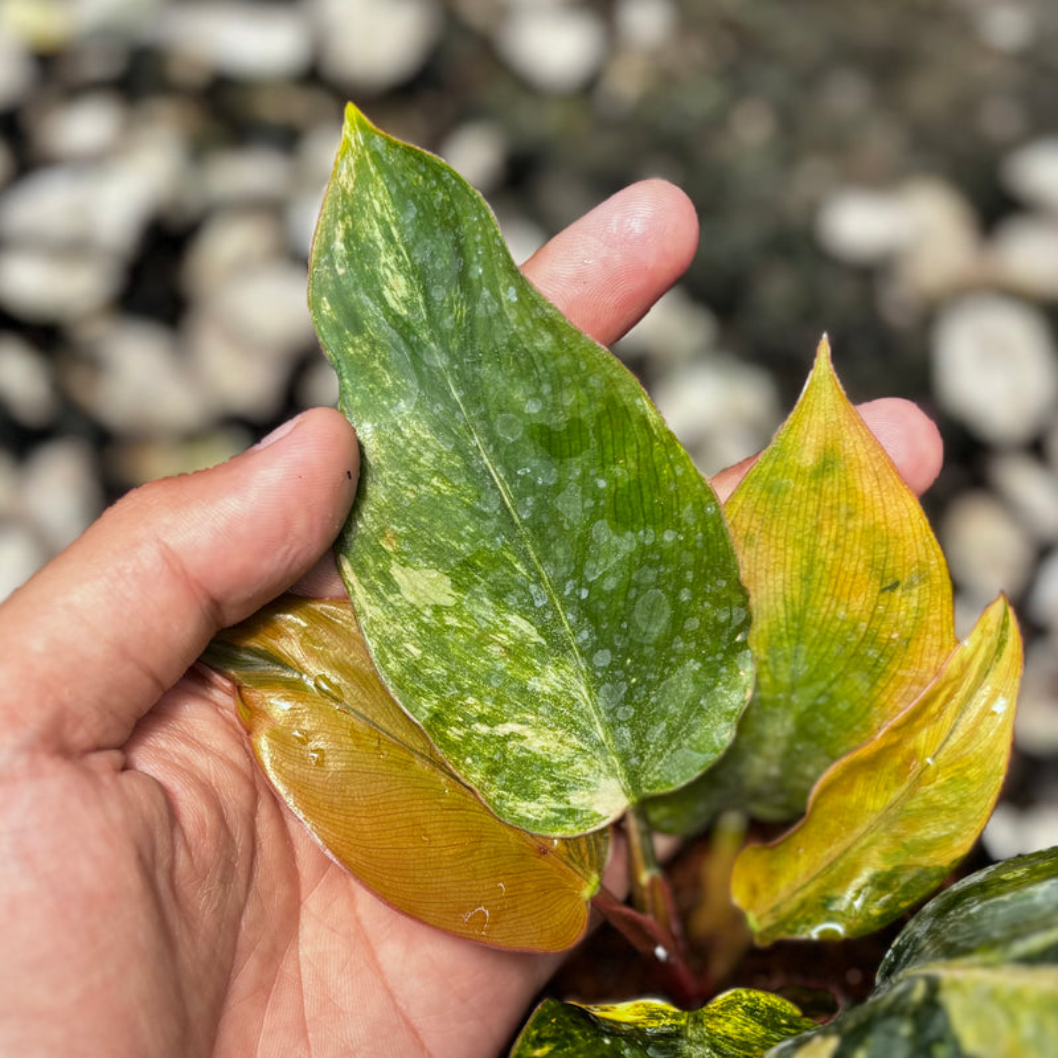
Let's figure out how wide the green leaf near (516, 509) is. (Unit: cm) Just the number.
5.3
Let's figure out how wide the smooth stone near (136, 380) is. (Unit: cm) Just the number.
3.6
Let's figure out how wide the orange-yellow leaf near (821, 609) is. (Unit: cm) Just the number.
3.2
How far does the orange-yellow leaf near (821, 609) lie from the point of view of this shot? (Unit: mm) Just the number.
283
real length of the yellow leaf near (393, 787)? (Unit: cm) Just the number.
7.1
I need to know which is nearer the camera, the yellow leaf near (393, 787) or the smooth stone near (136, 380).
yellow leaf
